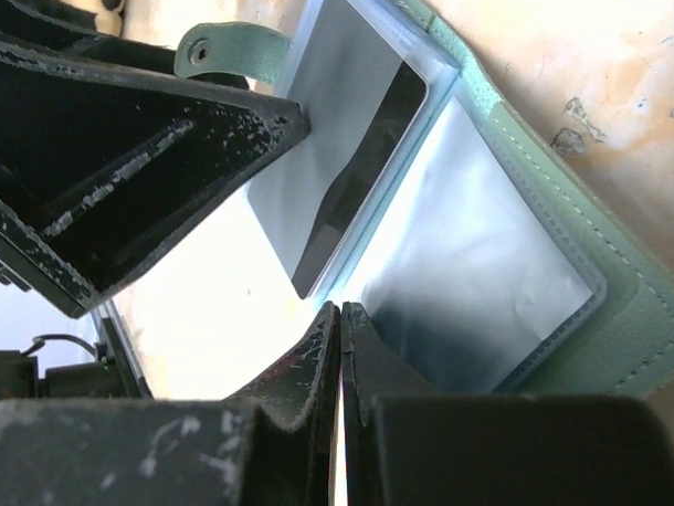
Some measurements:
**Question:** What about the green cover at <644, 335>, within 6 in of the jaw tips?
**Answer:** Yes.

